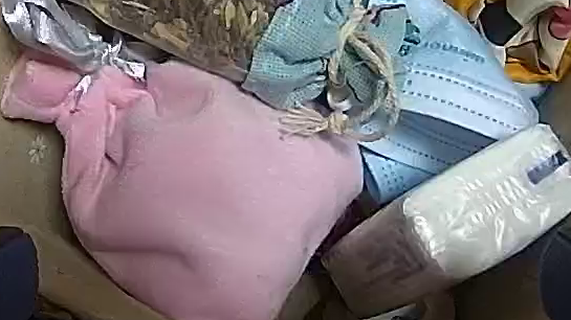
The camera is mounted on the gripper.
<question>Now determine: the white tissue pack at <469, 219> or the light blue face mask at <457, 100>, which is farther from the camera?</question>
<answer>the light blue face mask</answer>
<question>Before I pick it up, is the pink plush pouch at <201, 209> wider than 100 millimeters? Write 1 for yes and 0 for no.</question>
<answer>0</answer>
<question>Find the distance between the pink plush pouch at <201, 209> and the camera. Use millimeters.</question>
<answer>196 millimeters</answer>
<question>how long is the pink plush pouch at <201, 209> actually, not in the image
Use millimeters.</question>
<answer>98 millimeters</answer>
